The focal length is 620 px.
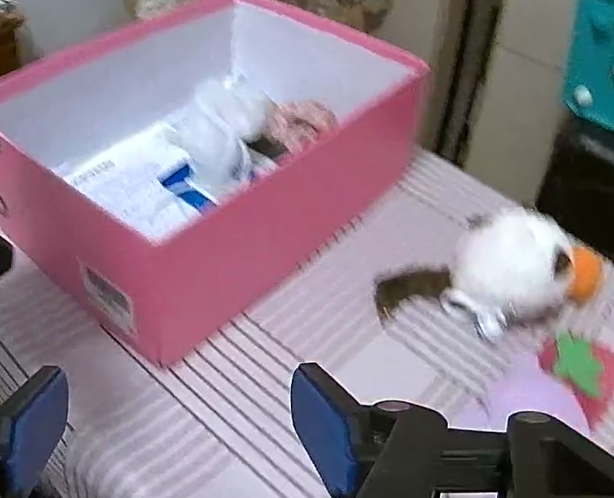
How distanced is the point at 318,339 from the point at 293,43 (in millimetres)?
276

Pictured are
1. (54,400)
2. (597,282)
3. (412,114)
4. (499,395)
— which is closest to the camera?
(54,400)

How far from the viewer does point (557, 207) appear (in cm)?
99.7

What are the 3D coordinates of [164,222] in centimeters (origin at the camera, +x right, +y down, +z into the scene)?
(-10.7, -2.0, 46.8)

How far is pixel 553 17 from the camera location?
1056mm

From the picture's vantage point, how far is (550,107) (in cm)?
115.3

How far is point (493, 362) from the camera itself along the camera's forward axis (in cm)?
41.4

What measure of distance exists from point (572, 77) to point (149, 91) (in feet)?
2.305

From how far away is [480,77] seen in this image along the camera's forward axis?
49.04 inches

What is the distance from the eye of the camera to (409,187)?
1.772 feet

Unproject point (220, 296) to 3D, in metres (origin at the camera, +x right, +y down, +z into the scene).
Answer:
(-0.052, 0.028, 0.377)

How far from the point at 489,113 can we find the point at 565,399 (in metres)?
0.989

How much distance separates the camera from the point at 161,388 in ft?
1.203

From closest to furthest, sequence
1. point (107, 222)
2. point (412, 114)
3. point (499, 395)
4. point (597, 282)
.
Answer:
point (107, 222), point (499, 395), point (597, 282), point (412, 114)

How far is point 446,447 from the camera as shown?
9.4 cm

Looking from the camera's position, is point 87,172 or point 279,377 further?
point 87,172

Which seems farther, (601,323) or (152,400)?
(601,323)

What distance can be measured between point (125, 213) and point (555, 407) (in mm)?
335

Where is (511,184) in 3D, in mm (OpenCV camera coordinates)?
(442, -134, 1301)

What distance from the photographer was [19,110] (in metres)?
0.418

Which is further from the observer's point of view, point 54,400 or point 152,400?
point 152,400

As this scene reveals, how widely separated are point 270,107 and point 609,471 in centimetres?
42.7

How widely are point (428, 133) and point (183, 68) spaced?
1.073 m
